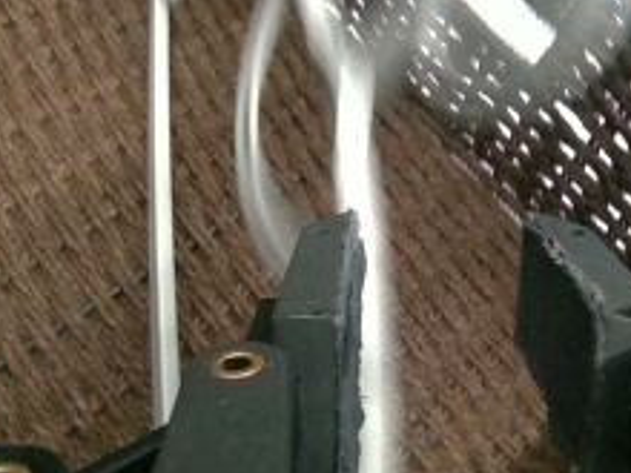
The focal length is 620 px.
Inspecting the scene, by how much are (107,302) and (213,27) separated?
0.448 ft

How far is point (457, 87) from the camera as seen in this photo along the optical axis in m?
0.264

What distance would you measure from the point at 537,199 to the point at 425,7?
0.309 feet

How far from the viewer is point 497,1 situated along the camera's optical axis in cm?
22.2

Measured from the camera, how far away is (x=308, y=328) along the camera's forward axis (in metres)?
0.077

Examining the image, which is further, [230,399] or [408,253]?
[408,253]

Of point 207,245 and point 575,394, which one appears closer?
point 575,394

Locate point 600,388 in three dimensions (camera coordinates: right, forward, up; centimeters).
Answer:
(3.4, 7.1, -1.8)

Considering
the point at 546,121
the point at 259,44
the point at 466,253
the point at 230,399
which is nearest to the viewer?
the point at 230,399

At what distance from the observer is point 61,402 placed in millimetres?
219

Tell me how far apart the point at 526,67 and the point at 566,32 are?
25 millimetres

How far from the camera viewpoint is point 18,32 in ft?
0.917

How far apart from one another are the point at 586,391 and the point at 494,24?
18.8 cm

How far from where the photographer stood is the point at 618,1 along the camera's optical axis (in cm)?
18.4

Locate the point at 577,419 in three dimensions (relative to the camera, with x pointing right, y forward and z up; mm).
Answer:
(33, 76, -23)

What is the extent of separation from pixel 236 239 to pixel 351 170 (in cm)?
5.9

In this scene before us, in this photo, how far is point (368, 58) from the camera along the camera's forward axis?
0.299 meters

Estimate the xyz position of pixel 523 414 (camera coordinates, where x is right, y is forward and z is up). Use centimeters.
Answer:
(8.2, 23.8, -7.0)

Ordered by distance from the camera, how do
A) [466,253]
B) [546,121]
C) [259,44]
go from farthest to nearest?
[259,44], [466,253], [546,121]

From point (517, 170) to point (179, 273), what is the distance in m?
0.146

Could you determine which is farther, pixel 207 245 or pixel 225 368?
pixel 207 245

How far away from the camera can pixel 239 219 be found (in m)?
0.256

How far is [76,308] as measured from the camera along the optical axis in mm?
233
